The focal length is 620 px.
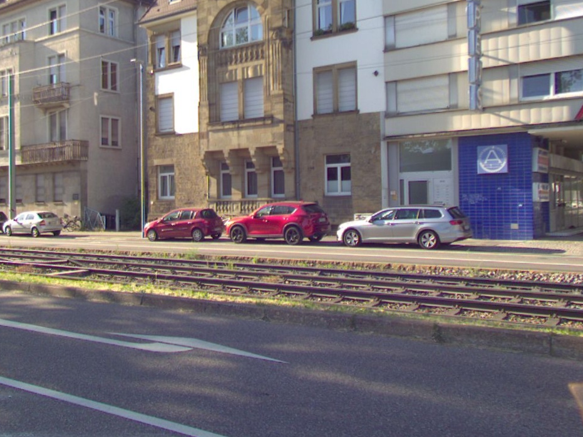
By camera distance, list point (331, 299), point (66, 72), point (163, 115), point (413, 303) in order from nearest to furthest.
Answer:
1. point (413, 303)
2. point (331, 299)
3. point (163, 115)
4. point (66, 72)

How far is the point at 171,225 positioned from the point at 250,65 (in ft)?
27.9

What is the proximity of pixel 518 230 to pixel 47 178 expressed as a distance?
2870cm

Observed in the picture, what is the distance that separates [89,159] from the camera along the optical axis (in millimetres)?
38703

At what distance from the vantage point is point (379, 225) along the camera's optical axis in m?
23.0

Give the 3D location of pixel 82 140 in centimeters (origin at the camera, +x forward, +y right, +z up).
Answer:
(3818, -1328, 480)

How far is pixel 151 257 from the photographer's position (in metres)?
19.3

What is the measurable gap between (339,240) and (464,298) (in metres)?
12.4

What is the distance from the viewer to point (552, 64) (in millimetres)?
24425

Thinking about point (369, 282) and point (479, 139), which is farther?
point (479, 139)

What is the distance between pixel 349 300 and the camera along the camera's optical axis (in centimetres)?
1130

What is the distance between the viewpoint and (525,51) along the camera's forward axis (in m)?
24.6

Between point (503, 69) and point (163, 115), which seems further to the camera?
point (163, 115)

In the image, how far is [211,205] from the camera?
32274 millimetres

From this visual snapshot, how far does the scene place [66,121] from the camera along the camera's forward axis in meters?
38.6

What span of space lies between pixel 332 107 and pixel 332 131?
1.10 metres

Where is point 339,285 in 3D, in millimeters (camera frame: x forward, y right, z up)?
(13202, 931, -1316)

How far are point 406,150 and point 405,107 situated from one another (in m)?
1.82

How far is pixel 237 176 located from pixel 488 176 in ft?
38.5

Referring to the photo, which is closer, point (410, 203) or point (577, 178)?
point (410, 203)

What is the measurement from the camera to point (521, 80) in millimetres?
25055

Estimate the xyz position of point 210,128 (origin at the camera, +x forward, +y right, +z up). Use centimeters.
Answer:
(3116, -409, 445)

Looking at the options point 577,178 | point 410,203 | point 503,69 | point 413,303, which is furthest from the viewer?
point 577,178
